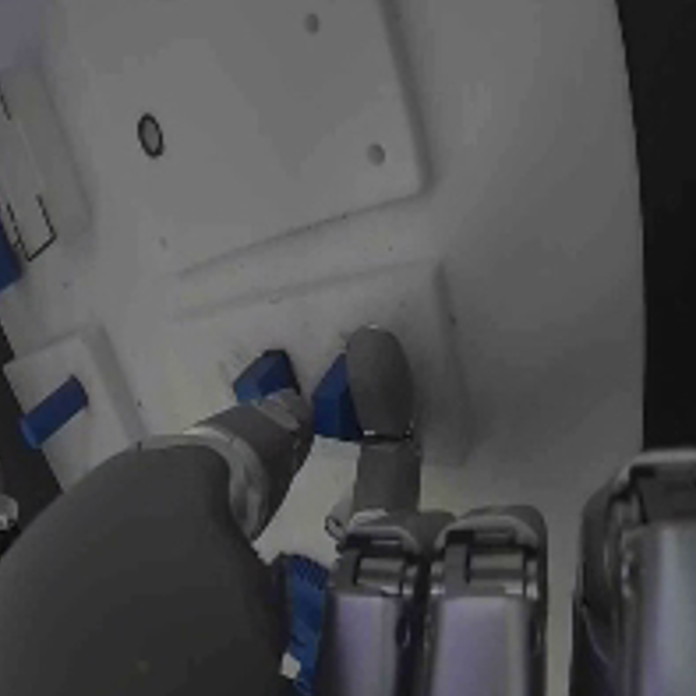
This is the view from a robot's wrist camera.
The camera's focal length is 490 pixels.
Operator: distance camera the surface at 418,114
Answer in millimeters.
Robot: roughly 117 millimeters
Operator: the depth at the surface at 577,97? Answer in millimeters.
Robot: roughly 100 millimeters
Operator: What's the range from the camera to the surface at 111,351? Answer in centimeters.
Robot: roughly 23.3 centimeters
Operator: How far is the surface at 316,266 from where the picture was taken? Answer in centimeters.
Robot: roughly 15.2 centimeters
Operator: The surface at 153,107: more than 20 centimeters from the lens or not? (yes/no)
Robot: no
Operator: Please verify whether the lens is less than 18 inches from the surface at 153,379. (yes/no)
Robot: yes
